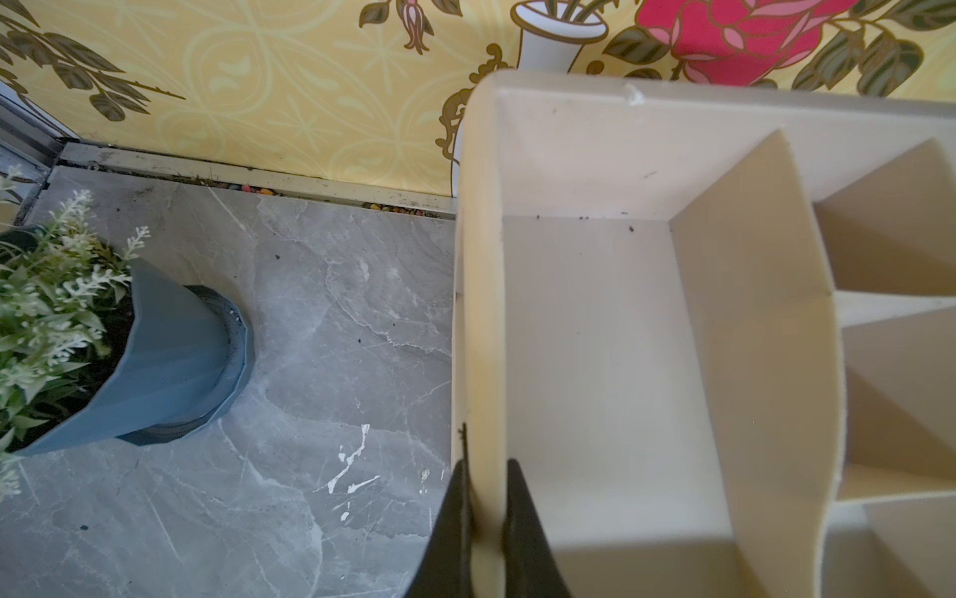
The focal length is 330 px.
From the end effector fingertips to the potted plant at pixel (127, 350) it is 9.4in.
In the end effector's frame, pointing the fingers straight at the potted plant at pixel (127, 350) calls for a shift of 8.4in left and 1.3in down.
